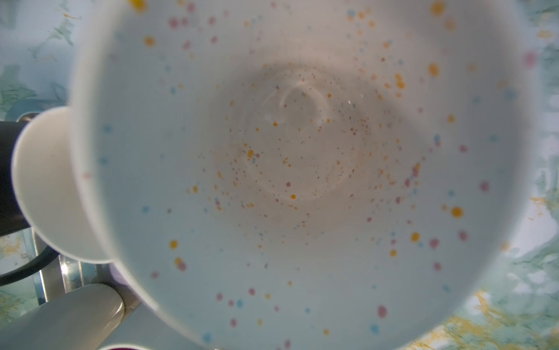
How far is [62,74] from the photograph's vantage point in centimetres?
19.2

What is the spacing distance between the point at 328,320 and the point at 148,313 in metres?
0.174

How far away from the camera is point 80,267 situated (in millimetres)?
221

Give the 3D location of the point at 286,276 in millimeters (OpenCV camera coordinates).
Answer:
(-1, 33, 66)

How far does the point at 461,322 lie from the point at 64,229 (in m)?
0.368

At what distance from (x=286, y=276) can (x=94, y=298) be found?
25.5 centimetres

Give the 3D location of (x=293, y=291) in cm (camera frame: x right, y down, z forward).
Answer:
(0.1, 3.5, 6.1)

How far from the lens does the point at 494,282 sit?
8.30 inches

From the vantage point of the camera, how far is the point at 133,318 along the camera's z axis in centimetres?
15.6

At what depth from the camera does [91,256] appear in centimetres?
11.8

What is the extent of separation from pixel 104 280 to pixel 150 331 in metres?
0.135

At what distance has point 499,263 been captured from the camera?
0.207 m

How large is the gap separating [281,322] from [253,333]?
0.011 metres

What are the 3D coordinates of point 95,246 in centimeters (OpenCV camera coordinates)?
(-12.3, 4.4, 12.3)

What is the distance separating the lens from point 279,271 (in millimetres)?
68

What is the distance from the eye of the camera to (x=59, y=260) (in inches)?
8.63

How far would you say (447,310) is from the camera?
0.045 metres
